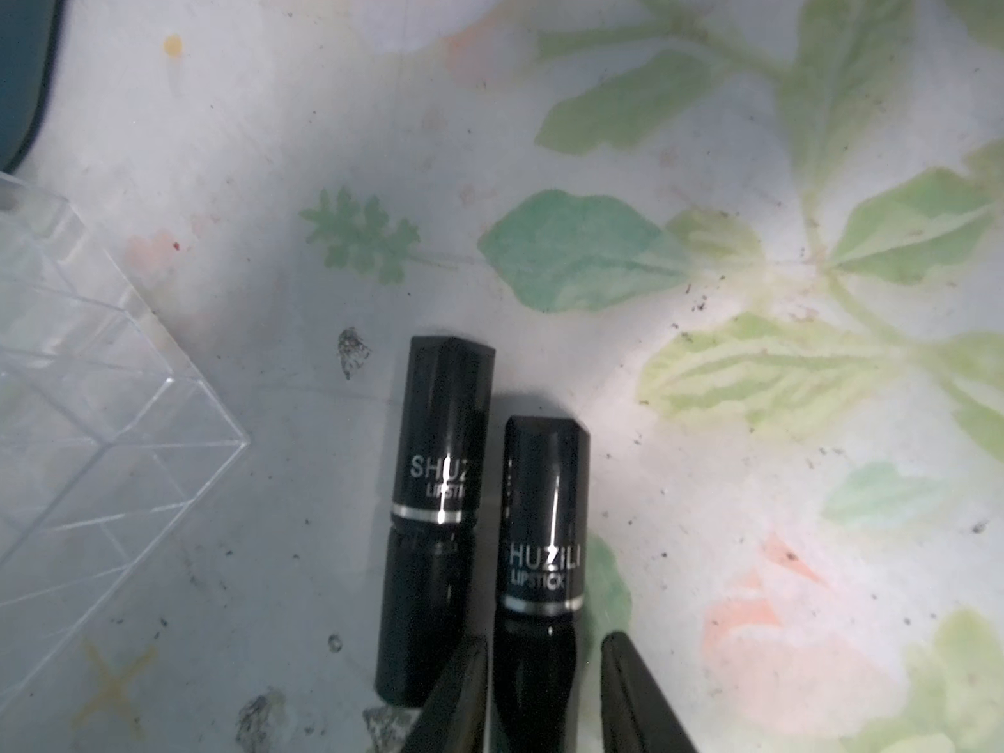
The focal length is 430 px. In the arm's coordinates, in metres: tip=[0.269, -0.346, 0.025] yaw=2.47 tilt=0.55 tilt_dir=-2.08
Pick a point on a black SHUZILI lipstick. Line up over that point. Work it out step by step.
Black SHUZILI lipstick: pixel (436, 495)
Going straight down, the gripper lands at: (544, 640)
Gap right in the picture ≈ -0.022 m
Gap up in the picture ≈ 0.030 m
Picture right, in the arm's axes = (cos(yaw), sin(yaw)) = (cos(2.47), sin(2.47)) = (-0.783, 0.622)
Picture up, in the arm's axes = (-sin(yaw), cos(yaw)) = (-0.622, -0.783)
Move = gap right × picture right + gap up × picture up = -0.022 × (-0.783, 0.622) + 0.030 × (-0.622, -0.783) = (-0.001, -0.037) m
New position = tip + move = (0.269, -0.346) + (-0.001, -0.037) = (0.268, -0.383) m
Length of the move = √((-0.001)² + (-0.037)²) = 0.037 m
Lined up before moving (within 0.02 m)? 0.037 ≥ 0.02, so no
